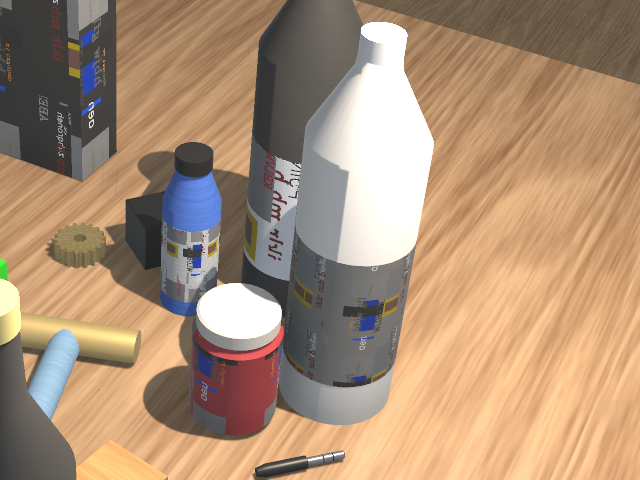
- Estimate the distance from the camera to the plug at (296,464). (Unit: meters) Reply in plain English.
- It's about 0.889 m away.
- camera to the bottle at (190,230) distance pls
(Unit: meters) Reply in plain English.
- Somewhere near 0.967 m.
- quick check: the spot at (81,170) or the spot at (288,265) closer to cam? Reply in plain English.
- Looks like the spot at (288,265).
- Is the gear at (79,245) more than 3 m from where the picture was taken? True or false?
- False
